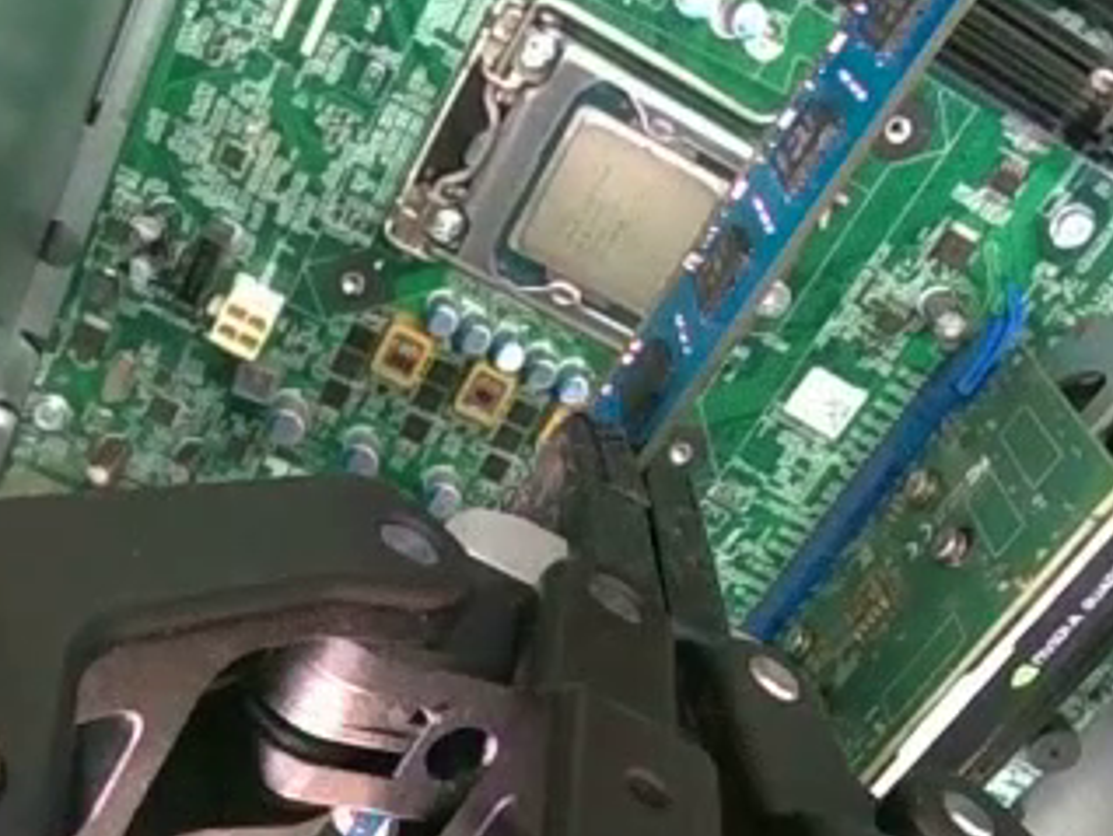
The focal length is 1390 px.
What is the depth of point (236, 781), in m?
0.11
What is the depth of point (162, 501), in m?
0.10
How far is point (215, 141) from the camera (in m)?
0.26
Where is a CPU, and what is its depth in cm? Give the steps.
Location: (617, 201)
Opposite edges: (576, 285), (654, 144)
Apparent size = sqrt((654 - 576)^2 + (285 - 144)^2) = 161 px
Physical size ≈ 2.9 cm
Depth = focal length * physical size / apparent size = 1390 * 2.9 / 161 = 25.0 cm
